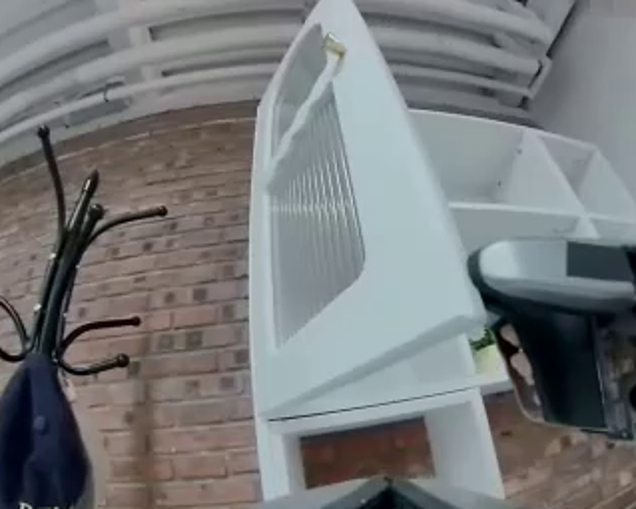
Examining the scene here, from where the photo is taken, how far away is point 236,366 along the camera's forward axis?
0.679 metres

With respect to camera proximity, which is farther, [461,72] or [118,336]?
[461,72]

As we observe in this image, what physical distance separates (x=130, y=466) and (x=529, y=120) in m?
2.147

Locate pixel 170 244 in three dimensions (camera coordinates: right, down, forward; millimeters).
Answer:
(-432, -41, 893)

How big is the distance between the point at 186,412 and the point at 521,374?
70.4cm

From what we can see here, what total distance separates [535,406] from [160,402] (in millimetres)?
755

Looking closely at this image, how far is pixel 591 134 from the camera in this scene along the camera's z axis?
1.021 m

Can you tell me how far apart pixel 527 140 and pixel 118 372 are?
4.063ft

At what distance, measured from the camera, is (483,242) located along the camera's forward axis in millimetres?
620

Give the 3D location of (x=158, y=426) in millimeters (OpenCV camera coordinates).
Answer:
(-385, 367, 602)

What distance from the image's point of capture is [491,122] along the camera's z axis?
2.364 feet

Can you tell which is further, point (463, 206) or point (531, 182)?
point (531, 182)

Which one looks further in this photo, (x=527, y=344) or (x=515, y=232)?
(x=515, y=232)

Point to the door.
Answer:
(314, 200)

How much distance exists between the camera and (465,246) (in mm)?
630

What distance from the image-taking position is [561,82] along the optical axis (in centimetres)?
118.2

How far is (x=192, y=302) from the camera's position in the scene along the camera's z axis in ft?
2.559

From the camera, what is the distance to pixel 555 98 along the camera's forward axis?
123.6 centimetres
